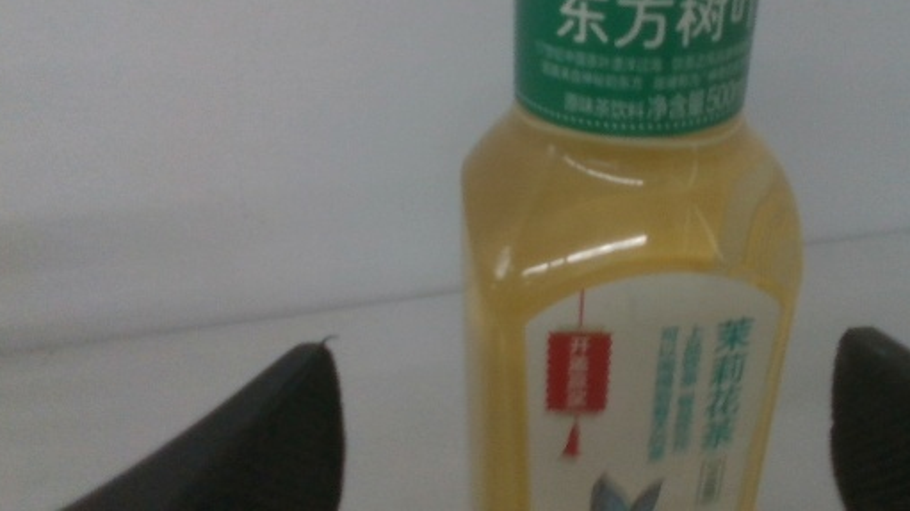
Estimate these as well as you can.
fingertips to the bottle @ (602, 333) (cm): right by 0.4; up by 0.0; forward by 1.9
